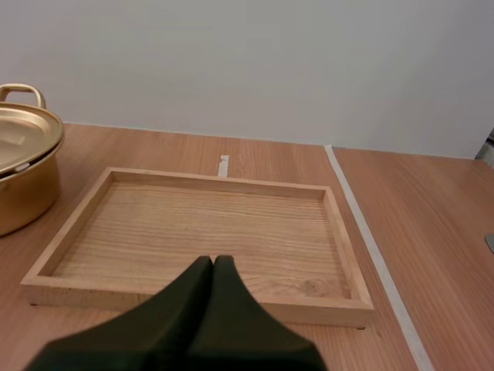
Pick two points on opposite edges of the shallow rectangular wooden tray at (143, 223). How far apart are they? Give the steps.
Actual size: about 26.1 cm
Edge pixels: (56, 234), (354, 256)
Apparent size = sqrt((354 - 56)^2 + (256 - 234)^2) = 299 px
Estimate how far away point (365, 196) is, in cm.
38.4
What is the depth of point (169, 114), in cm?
46.0
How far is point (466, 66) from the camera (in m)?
0.42
